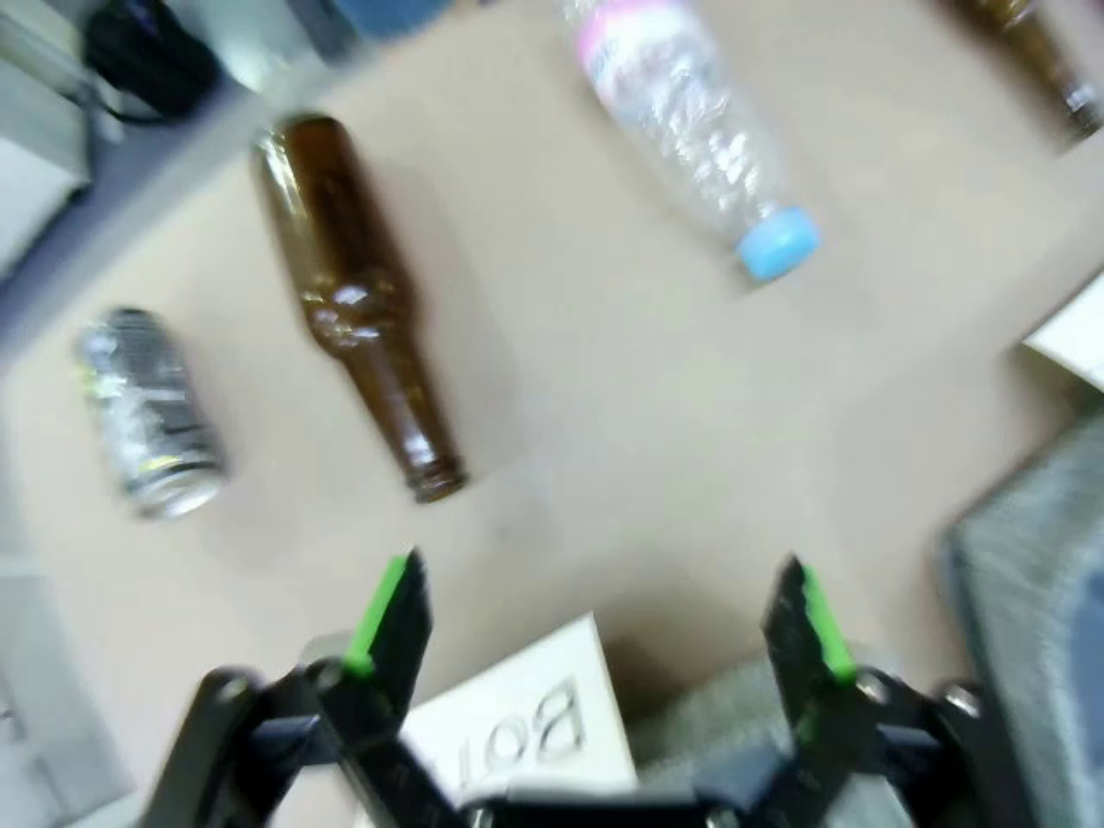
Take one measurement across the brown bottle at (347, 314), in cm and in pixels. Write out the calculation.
Real span ≈ 4.5 cm
Edge pixels: (307, 330), (411, 289)
Span in pixels = √((411 - 307)² + (330 - 289)²) = 112 px
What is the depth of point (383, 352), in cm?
23.4
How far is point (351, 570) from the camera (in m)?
0.254
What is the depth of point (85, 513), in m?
0.274
